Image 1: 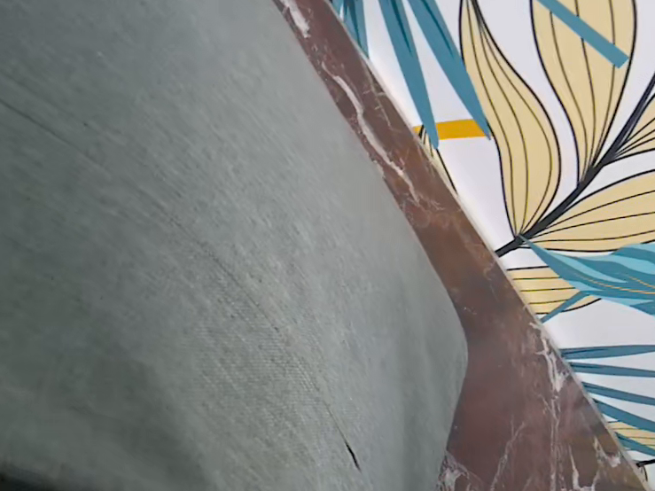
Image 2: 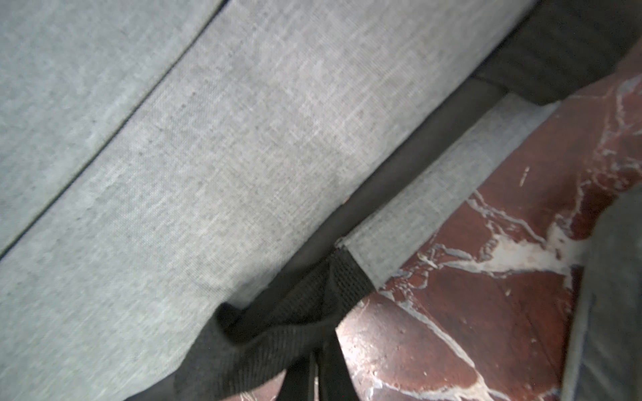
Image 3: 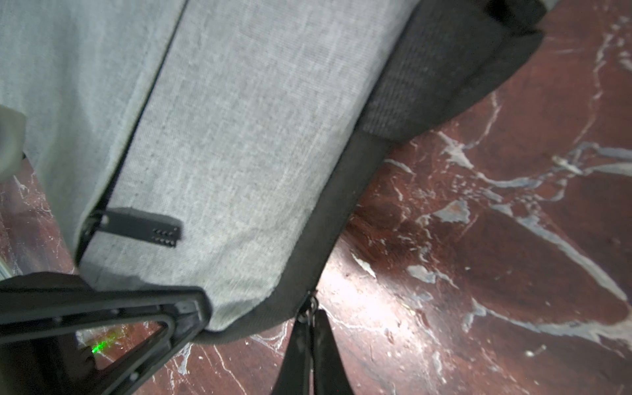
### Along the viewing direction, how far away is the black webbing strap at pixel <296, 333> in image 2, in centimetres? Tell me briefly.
Somewhere near 7.7 cm.

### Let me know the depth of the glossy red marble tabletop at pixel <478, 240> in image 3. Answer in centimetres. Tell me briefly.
About 9.9 cm.

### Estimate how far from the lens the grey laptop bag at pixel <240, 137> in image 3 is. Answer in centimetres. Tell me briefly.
It's about 8.2 cm away.

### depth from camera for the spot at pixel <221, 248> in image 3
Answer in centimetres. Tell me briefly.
Depth: 9.2 cm.

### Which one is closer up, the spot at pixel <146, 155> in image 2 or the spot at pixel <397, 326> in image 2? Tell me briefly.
Looks like the spot at pixel <146, 155> in image 2.

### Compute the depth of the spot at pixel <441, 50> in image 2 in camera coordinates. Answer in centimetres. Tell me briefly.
About 7.4 cm from the camera.

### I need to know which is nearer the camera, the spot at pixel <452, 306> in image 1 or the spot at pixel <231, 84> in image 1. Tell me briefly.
Pretty sure it's the spot at pixel <231, 84> in image 1.

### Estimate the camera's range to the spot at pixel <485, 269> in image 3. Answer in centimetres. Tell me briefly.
Somewhere near 10.0 cm.

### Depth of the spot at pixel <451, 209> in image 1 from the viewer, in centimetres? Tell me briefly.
Roughly 52.8 cm.

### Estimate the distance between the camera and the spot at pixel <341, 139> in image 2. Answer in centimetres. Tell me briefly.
7.7 cm from the camera.

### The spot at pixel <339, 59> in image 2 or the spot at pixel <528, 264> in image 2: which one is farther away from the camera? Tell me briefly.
Looks like the spot at pixel <528, 264> in image 2.

